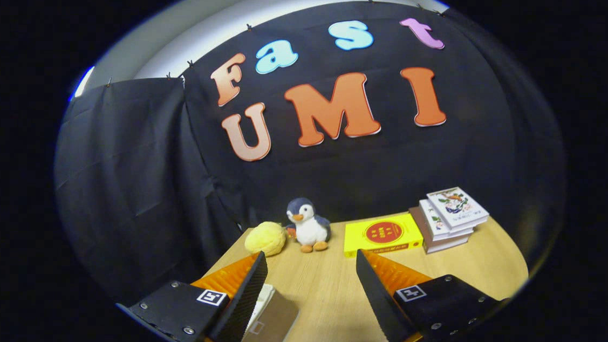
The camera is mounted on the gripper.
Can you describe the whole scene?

A two-fingered gripper reaches toward a light wooden table holding a stuffed penguin, a fuzzy yellow object, a flat yellow box and a stack of white and brown book-like items. Behind the table hangs a black curtain with large colorful letters that read "Fast UMI". The view is round and curved, as if taken through a fisheye lens.

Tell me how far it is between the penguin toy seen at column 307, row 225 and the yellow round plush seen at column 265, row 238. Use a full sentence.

Going straight from the penguin toy seen at column 307, row 225 to the yellow round plush seen at column 265, row 238 covers 165 mm.

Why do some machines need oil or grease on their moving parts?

It reduces friction and wear between the parts.

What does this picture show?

It shows a gripper's view of a wooden table with a few toys and boxes on it, in front of a dark curtain with colorful letters.

